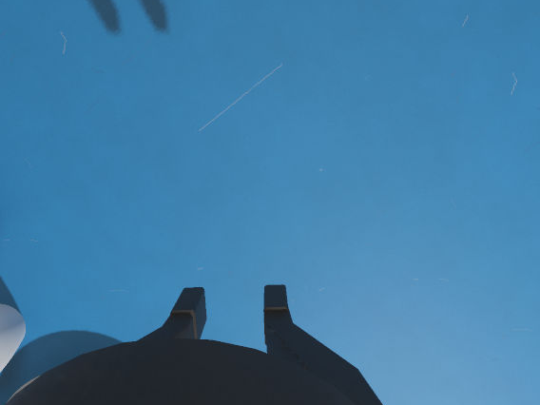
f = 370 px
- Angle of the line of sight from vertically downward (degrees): 7°
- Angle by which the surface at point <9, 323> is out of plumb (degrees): 15°
